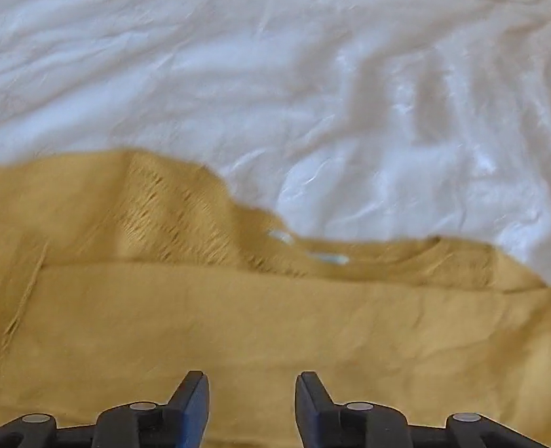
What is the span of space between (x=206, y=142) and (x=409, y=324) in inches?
7.62

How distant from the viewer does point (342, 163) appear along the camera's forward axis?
38.2 cm

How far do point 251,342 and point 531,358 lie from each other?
7.75 inches

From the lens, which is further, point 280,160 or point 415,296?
point 280,160

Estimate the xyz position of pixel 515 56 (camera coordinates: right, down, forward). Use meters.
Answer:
(0.392, -0.283, 0.700)

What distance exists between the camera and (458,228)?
37.0cm

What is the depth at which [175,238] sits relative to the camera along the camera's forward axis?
285 millimetres

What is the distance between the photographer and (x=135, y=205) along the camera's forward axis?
29.3 cm

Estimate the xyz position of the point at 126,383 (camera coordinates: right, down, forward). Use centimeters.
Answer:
(-7.4, 7.8, 22.5)

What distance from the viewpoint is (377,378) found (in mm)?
260

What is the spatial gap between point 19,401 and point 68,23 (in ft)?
1.220

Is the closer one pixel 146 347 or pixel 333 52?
pixel 146 347

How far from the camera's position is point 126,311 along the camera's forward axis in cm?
24.8

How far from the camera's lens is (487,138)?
0.485 metres

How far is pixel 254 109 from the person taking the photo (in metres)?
0.400

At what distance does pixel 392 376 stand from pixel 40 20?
0.449 metres

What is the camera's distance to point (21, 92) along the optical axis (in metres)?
0.345

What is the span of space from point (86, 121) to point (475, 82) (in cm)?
47.9

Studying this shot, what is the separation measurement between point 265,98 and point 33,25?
0.244 meters

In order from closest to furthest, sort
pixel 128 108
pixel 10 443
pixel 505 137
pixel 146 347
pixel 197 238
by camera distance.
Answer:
pixel 10 443, pixel 146 347, pixel 197 238, pixel 128 108, pixel 505 137

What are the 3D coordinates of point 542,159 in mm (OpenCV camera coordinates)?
(307, -81, 501)

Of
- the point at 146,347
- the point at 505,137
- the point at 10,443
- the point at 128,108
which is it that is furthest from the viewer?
the point at 505,137
